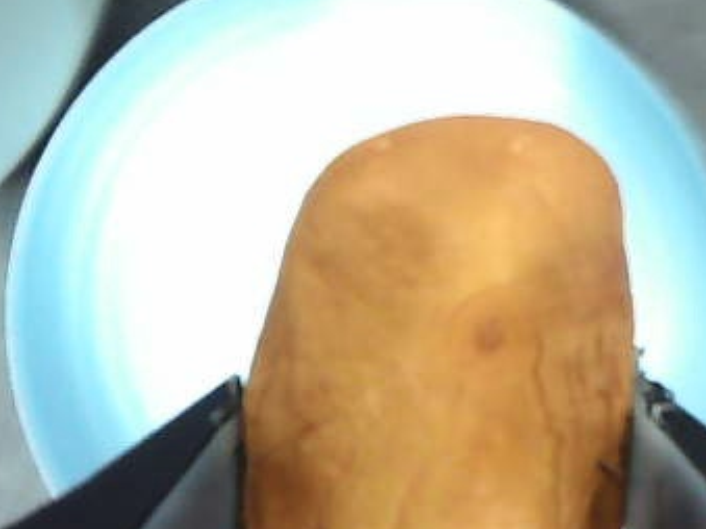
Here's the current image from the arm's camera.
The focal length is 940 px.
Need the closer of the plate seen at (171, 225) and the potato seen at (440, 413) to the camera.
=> The potato is closer to the camera.
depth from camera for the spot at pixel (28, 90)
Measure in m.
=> It's 0.240m away.
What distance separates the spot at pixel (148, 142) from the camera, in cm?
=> About 27.2cm from the camera.
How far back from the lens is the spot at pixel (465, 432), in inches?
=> 4.2in.
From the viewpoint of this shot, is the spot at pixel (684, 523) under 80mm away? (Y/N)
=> N.
